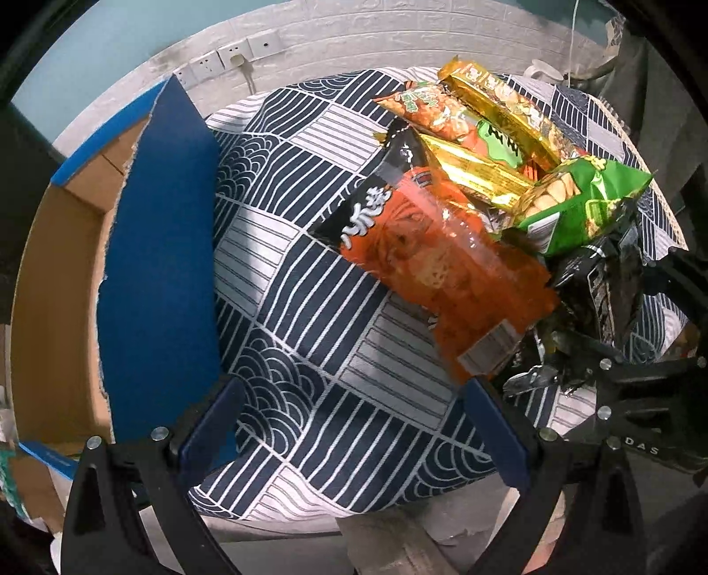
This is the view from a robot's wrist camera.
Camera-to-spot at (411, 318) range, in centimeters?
~18 cm
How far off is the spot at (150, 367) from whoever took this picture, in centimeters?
~10 cm
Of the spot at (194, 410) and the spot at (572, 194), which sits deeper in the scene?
the spot at (572, 194)
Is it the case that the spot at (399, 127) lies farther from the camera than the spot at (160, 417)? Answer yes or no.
yes
